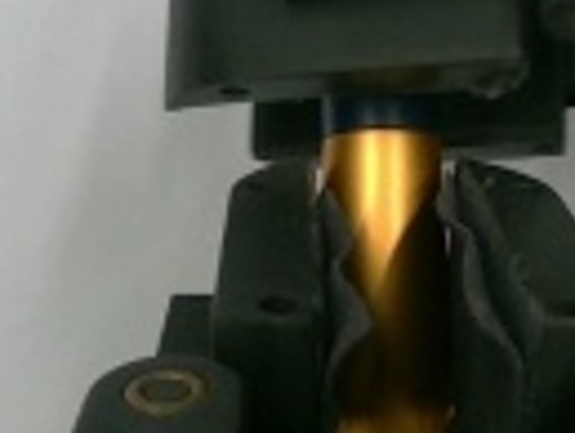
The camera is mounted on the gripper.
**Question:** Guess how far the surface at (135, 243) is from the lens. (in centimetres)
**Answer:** ~17.6 cm

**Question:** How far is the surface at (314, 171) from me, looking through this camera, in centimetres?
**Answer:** ~10.1 cm

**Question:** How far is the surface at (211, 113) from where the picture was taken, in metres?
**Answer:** ~0.175 m

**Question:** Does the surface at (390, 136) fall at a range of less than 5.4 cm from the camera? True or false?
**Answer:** false

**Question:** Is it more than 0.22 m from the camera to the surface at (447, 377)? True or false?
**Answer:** false

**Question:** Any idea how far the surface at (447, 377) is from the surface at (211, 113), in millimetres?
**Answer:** ~94 mm

